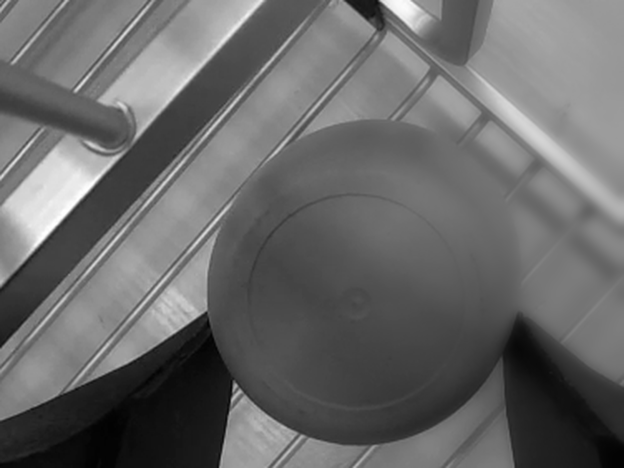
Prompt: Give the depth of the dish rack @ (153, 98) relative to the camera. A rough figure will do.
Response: 68 millimetres

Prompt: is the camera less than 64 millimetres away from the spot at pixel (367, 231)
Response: No

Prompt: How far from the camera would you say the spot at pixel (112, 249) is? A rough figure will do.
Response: 288 millimetres

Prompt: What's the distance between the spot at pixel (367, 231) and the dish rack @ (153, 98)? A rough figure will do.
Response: 49 millimetres

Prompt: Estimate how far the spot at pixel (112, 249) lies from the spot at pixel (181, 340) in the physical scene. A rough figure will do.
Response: 172 millimetres

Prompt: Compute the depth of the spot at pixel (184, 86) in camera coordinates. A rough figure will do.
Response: 67 millimetres

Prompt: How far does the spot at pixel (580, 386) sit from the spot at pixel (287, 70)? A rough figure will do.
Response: 211 millimetres

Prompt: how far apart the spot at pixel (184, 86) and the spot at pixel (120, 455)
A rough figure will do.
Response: 52 millimetres

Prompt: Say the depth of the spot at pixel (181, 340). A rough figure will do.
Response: 128 millimetres

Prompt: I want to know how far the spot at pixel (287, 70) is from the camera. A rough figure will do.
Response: 278 millimetres

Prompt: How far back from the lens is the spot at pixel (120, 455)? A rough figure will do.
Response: 90 millimetres

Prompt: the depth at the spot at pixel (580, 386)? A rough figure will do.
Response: 96 millimetres

